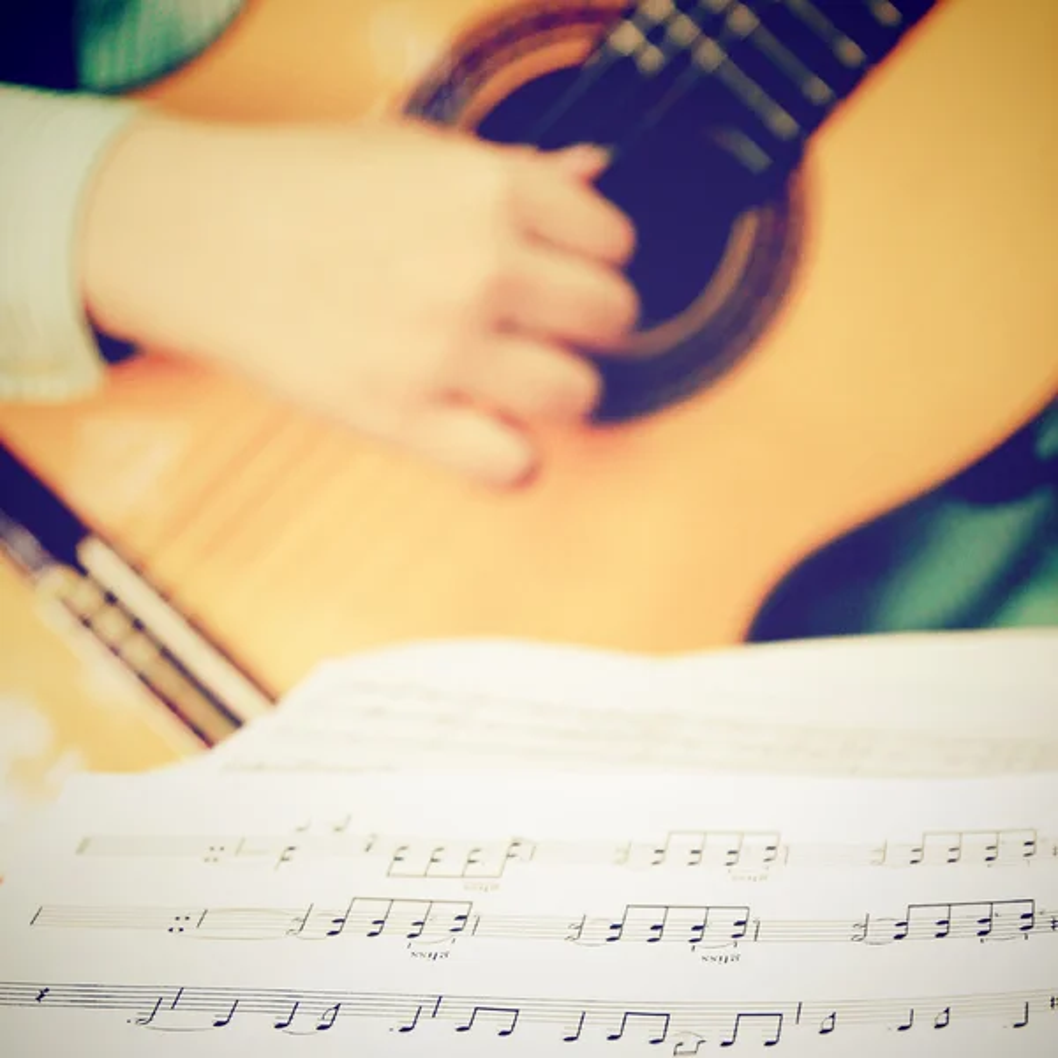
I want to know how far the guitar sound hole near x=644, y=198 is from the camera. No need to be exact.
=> 51 centimetres.
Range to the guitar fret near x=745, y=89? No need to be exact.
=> 49 centimetres.
